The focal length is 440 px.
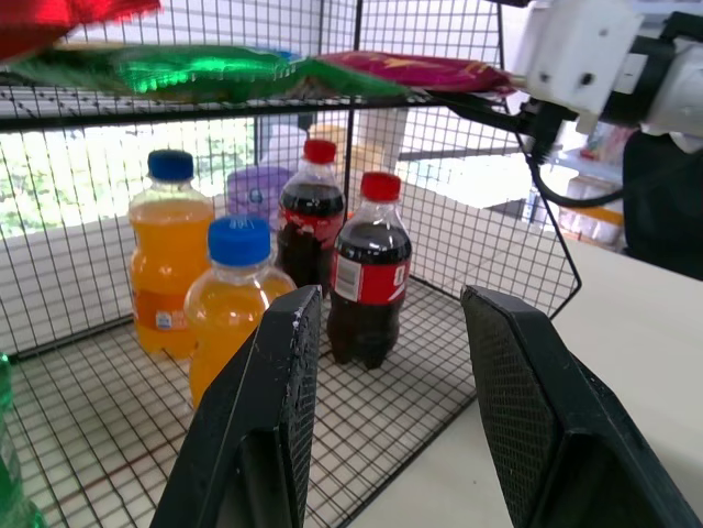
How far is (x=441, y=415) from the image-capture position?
1.019ft

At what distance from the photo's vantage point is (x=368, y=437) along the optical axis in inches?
11.35

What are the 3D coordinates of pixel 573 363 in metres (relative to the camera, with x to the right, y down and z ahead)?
(0.035, 0.015, 0.067)

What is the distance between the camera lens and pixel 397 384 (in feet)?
1.102

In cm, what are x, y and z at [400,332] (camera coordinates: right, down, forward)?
(4.4, 6.2, 39.8)

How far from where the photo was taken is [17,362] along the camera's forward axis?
0.315 m

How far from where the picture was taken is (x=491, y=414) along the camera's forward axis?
0.269 feet

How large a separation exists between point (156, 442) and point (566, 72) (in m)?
0.308

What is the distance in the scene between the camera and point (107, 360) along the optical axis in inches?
12.87

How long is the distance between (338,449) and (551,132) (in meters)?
0.228

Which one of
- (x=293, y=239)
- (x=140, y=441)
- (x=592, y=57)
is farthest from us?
(x=293, y=239)

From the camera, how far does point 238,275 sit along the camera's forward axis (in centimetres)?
22.5

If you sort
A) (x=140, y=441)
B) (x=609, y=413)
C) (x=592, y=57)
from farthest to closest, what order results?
(x=140, y=441)
(x=592, y=57)
(x=609, y=413)

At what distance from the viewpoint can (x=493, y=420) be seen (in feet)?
0.265

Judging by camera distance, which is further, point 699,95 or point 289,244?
point 289,244

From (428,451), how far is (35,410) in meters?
0.258

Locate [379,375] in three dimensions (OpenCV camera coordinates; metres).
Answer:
(0.022, 0.087, 0.344)

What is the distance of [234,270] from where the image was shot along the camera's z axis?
22.2 centimetres

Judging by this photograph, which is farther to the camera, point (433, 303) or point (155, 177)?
point (433, 303)

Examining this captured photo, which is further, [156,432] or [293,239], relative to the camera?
[293,239]

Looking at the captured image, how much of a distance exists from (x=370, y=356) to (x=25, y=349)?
26.4 centimetres

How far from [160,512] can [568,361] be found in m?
0.062

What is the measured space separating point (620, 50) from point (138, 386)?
352 mm
